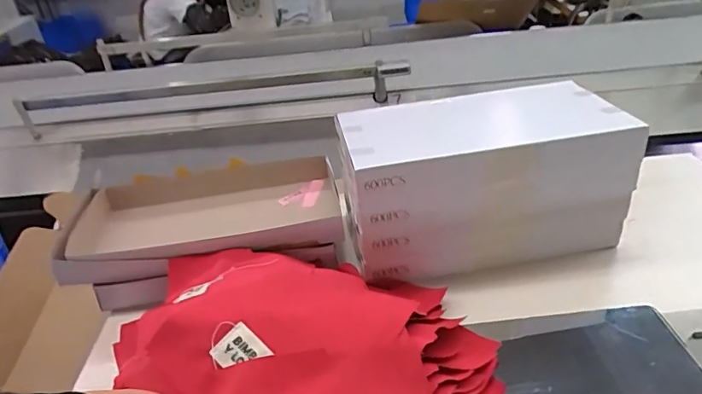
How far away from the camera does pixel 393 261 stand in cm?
56.9

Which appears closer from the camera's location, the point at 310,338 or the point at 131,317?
the point at 310,338

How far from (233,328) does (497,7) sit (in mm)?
1782

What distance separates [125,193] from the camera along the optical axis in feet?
2.228

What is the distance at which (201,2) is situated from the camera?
2078mm

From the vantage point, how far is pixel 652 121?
1.137m

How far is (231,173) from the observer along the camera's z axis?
726 millimetres

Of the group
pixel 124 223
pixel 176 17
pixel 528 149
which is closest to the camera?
pixel 528 149

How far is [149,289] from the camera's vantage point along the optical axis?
578 mm

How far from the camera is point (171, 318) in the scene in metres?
0.441

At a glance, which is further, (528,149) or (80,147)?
(80,147)

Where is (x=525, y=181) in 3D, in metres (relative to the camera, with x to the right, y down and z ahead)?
(0.185, -0.017, 0.535)

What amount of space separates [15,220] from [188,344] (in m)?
0.806

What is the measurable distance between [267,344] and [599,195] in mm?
394

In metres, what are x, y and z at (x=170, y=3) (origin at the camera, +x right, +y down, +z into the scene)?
(-0.792, -0.848, 2.220)

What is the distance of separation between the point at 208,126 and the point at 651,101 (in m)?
0.990

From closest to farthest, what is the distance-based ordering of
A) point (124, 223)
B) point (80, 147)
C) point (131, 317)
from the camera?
1. point (131, 317)
2. point (124, 223)
3. point (80, 147)

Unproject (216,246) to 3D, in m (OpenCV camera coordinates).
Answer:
(-0.151, 0.055, 0.567)

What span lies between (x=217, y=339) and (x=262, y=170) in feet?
1.128

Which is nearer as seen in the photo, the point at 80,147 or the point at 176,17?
the point at 80,147

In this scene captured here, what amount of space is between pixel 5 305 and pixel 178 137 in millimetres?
446

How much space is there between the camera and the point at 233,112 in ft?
3.683

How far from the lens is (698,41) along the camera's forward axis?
126.3 cm
